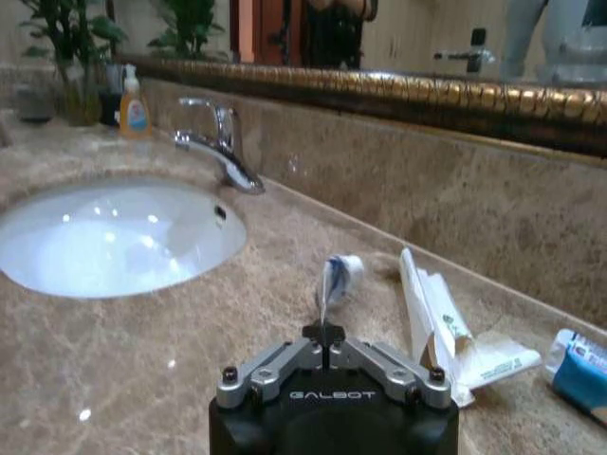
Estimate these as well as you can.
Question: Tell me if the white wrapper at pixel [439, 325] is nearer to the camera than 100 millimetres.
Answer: no

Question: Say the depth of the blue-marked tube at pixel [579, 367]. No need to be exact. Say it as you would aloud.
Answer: two hundred twenty-nine millimetres

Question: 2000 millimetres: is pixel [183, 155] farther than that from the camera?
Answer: no

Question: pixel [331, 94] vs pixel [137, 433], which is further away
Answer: pixel [331, 94]

